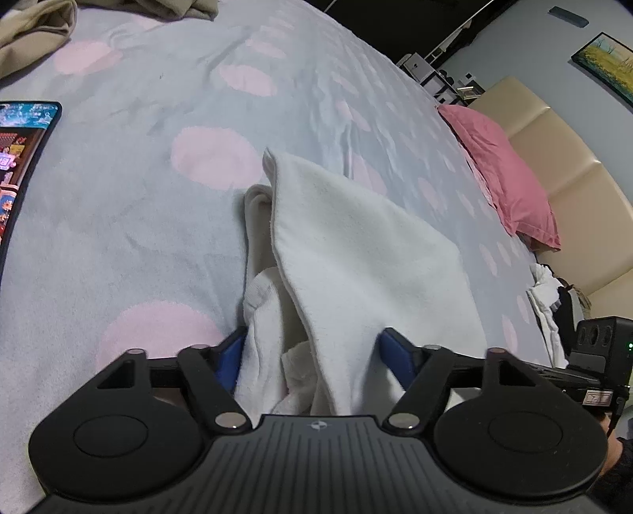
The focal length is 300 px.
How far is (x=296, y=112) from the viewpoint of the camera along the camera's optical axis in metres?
0.304

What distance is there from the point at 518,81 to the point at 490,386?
6.725 ft

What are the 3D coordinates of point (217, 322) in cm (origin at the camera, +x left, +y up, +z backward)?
(5.4, -3.1, -14.6)

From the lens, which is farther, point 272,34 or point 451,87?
point 451,87

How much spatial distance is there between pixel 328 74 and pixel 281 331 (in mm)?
509

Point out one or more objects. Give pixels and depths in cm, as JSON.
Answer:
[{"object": "bed", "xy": [119, 222], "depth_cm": 13.4}, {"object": "white garment", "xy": [356, 253], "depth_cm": 17.1}]

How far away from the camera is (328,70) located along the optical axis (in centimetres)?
48.8

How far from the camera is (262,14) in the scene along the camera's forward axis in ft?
1.601

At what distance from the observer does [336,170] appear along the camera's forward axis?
0.957ft

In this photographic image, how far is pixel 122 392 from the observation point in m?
0.063

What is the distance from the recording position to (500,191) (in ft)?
2.816

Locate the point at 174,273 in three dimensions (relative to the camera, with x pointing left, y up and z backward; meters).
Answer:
(0.078, -0.005, -0.143)

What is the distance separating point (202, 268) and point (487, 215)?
77.4cm

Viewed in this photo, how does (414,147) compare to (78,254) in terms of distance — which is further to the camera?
(414,147)

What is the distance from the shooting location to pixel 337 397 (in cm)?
11.8

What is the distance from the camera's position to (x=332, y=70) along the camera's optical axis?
504mm

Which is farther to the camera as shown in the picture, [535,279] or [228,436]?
[535,279]

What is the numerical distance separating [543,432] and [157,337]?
0.153m
